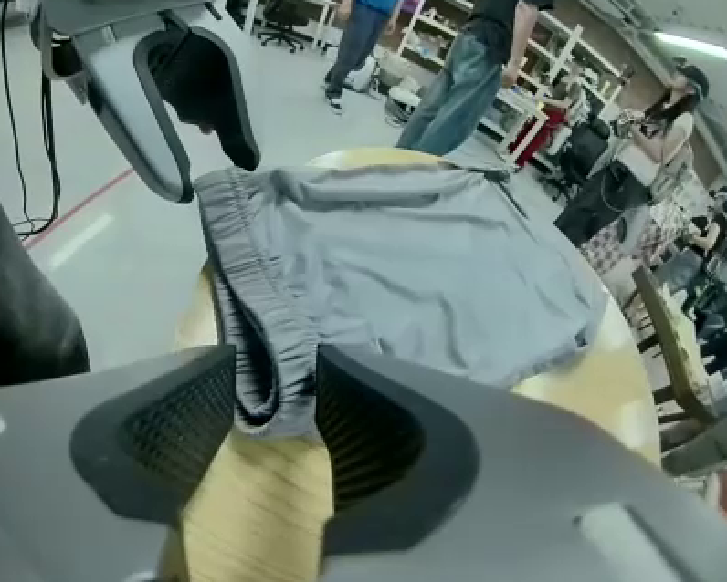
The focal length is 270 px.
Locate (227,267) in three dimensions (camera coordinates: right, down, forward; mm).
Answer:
(-77, -11, 146)

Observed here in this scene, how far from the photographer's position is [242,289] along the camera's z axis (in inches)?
5.69

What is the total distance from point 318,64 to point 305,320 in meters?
3.651

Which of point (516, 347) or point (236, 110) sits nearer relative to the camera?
point (236, 110)

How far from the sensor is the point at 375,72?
239.8 centimetres

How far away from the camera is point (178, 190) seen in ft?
0.339

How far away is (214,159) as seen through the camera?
1.120 metres

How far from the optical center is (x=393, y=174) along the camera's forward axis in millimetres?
283

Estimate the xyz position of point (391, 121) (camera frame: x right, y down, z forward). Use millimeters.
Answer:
(347, -1570, 2351)

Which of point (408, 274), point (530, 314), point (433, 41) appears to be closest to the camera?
point (408, 274)

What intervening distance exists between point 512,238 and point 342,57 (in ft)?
7.712

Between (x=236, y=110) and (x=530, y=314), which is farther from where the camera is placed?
(x=530, y=314)

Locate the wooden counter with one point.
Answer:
(252, 544)

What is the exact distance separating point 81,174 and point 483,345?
1.452 metres

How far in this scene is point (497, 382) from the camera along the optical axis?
207 millimetres

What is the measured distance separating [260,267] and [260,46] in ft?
12.125

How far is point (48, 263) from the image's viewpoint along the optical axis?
21.73 inches

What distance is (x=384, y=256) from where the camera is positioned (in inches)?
8.50
